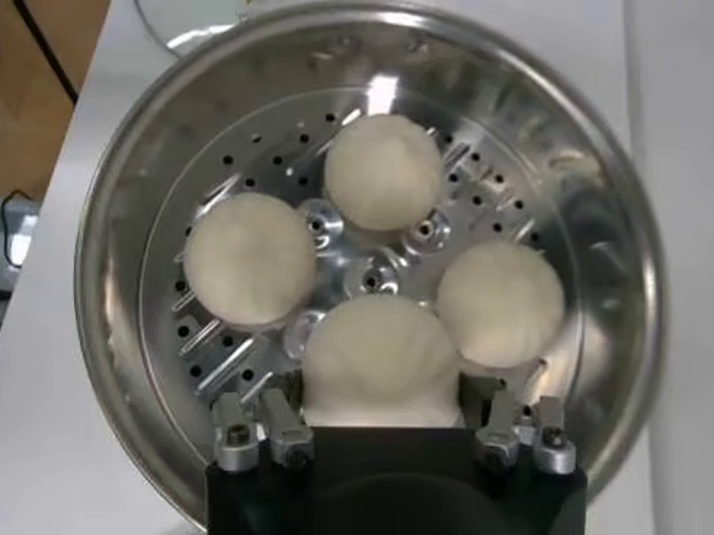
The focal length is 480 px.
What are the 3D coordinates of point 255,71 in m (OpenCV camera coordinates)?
(-0.062, -0.119, 0.293)

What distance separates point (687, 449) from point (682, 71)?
1.375 feet

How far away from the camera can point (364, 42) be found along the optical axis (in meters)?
0.299

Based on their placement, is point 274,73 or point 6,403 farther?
point 6,403

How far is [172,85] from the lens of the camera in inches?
9.91

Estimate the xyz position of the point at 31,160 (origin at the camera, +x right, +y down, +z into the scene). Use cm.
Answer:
(-84.6, -27.7, 124.6)

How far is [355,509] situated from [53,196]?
0.460 m

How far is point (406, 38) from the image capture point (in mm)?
295

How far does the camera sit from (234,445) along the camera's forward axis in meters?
0.142

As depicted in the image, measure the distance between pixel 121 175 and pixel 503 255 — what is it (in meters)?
0.214

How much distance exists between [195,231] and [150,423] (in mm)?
104

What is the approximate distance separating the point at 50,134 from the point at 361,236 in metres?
1.299

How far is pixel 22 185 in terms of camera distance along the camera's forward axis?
1.224 meters

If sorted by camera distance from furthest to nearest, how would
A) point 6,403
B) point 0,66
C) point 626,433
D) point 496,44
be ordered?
point 0,66
point 6,403
point 496,44
point 626,433

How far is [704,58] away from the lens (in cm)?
56.6

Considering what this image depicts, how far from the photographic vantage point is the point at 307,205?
316mm

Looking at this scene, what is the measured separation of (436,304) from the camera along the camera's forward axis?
300 millimetres

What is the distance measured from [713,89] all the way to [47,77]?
1.504 m

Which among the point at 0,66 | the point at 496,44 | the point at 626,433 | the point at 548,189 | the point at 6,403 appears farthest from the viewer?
the point at 0,66

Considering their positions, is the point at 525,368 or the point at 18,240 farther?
the point at 18,240

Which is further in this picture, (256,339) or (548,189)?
(548,189)

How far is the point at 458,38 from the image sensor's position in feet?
0.942

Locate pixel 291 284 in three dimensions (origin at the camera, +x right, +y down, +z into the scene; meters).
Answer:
(-0.037, 0.009, 0.271)
